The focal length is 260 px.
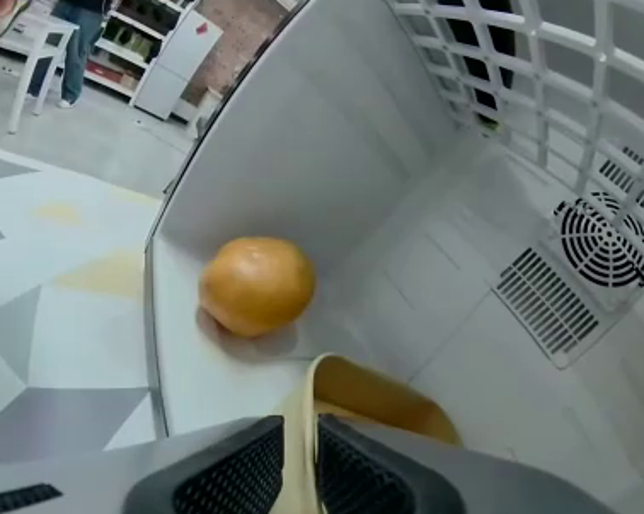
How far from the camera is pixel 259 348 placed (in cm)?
18.0

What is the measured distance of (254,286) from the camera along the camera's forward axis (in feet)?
0.50

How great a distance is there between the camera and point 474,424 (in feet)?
0.58

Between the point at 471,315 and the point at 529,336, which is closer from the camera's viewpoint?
the point at 529,336

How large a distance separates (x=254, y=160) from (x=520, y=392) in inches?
10.99

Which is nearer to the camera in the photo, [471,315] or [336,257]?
[471,315]

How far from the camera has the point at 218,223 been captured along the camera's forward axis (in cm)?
20.2

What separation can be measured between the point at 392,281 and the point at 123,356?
0.827 feet

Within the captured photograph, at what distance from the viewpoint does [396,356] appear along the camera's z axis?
0.24 meters

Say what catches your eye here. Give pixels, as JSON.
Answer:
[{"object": "white wire shelf", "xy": [639, 159]}]

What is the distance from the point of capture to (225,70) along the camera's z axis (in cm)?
340.5

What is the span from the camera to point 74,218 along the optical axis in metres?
0.20

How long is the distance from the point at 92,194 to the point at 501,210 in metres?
0.44

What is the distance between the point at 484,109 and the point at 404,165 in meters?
0.09

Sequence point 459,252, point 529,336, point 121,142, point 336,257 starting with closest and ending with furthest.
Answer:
point 529,336 < point 459,252 < point 336,257 < point 121,142

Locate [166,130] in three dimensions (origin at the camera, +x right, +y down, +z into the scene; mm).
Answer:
(-2048, -1760, 2970)

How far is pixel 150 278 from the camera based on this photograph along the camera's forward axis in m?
0.17

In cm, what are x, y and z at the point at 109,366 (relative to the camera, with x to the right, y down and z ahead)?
(-14.4, 7.2, 13.2)
